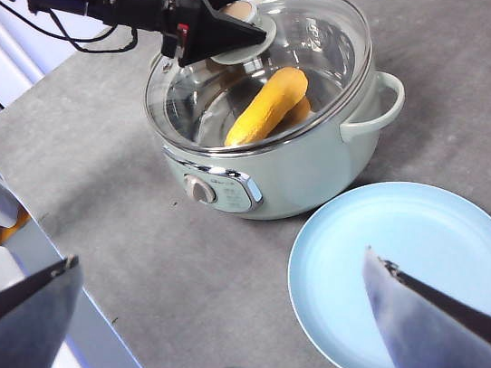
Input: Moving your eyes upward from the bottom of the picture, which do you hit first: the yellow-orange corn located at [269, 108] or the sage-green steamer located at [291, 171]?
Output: The sage-green steamer
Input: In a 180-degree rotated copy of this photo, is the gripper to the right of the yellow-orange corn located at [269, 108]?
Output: Yes
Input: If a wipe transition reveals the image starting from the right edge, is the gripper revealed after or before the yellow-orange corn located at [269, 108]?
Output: After
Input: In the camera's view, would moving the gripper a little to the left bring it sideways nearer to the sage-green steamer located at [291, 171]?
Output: No
